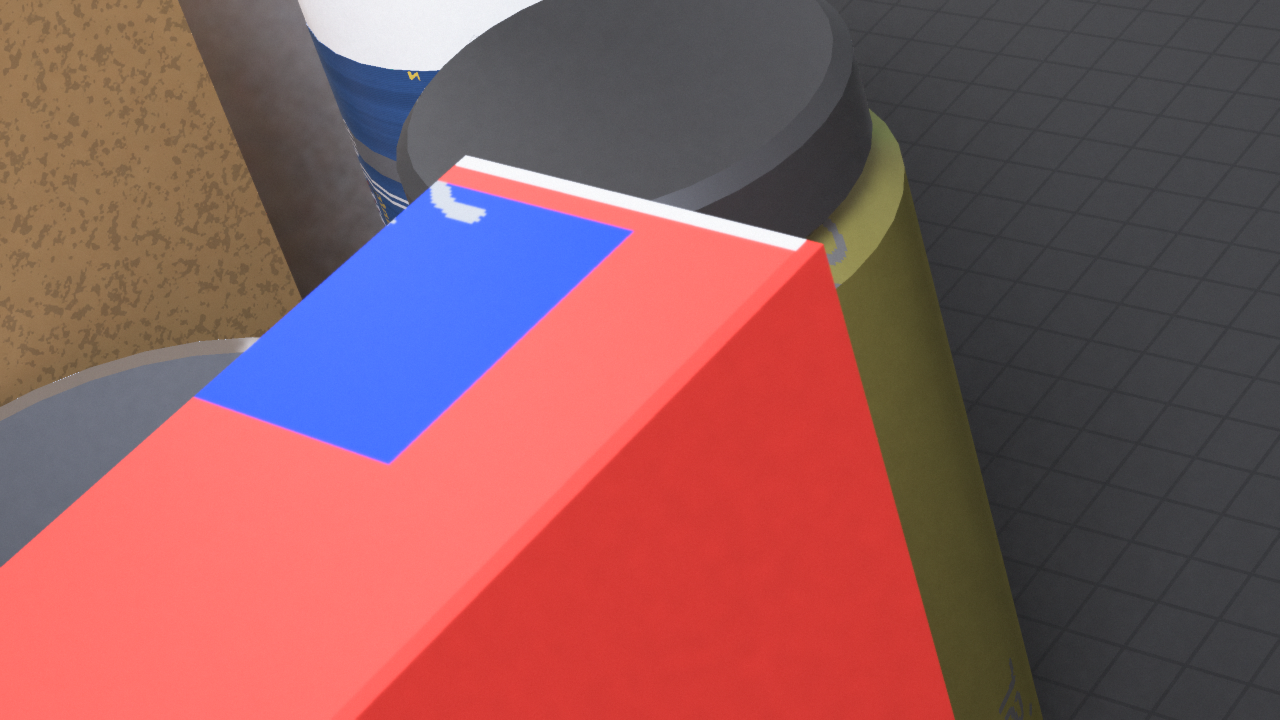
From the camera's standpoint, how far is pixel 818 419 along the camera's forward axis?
22.1 centimetres

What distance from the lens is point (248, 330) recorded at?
402mm

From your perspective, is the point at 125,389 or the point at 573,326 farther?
the point at 125,389

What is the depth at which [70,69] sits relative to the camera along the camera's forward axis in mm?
369

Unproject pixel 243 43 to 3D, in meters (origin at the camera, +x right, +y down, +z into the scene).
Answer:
(-0.067, -0.054, 0.494)

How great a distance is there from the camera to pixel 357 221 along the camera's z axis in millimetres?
519

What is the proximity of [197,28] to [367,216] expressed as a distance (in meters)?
0.049

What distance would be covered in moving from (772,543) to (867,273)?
126 millimetres

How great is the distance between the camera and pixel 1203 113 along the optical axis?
533mm

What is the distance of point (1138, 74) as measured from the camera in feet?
1.800

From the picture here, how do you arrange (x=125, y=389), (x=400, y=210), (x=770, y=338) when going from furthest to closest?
(x=400, y=210)
(x=125, y=389)
(x=770, y=338)

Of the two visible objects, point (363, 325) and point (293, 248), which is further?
point (293, 248)

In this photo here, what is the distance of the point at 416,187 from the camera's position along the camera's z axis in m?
0.344

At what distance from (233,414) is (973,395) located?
11.13 inches

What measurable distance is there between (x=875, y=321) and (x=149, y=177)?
0.101m

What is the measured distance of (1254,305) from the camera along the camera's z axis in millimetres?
486

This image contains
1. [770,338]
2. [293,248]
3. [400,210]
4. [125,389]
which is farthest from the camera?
[293,248]

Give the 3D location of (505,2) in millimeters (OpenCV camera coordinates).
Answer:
(-18, -47, 385)

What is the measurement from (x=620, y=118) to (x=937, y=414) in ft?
0.186

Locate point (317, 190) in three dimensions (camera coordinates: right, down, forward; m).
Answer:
(-0.057, -0.030, 0.513)

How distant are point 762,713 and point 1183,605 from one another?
223 mm

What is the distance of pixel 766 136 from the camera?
1.087ft

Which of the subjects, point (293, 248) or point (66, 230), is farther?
point (293, 248)
